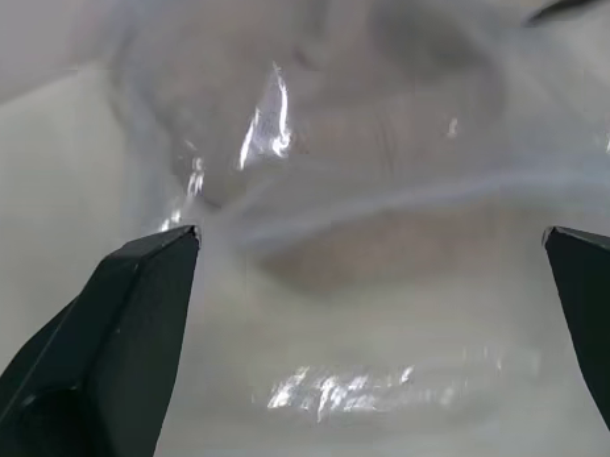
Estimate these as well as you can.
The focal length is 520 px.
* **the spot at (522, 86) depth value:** 12.9 inches.
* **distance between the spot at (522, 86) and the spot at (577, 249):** 10.8 inches.
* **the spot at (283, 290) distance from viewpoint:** 9.5 inches.
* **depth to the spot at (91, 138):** 10.8 inches.
